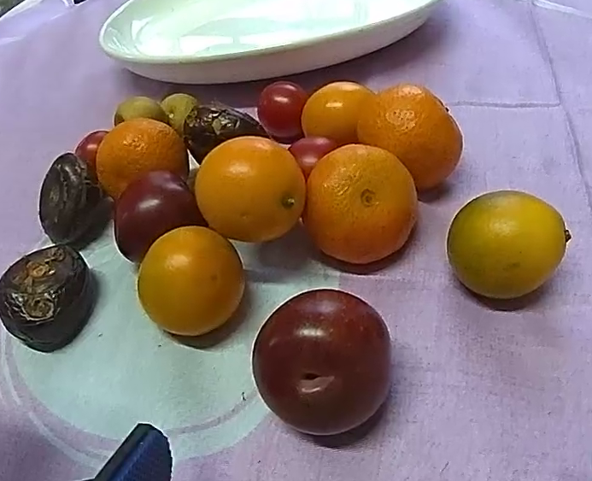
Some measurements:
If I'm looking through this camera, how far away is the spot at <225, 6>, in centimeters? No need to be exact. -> About 41 centimetres.
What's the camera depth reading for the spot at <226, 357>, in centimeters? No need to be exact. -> About 18 centimetres.
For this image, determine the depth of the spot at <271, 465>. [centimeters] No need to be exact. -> About 15 centimetres.
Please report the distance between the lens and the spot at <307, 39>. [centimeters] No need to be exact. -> About 26 centimetres.
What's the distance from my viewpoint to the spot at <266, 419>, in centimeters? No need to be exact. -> About 16 centimetres.
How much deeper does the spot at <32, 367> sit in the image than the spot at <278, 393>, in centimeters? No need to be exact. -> About 5 centimetres.
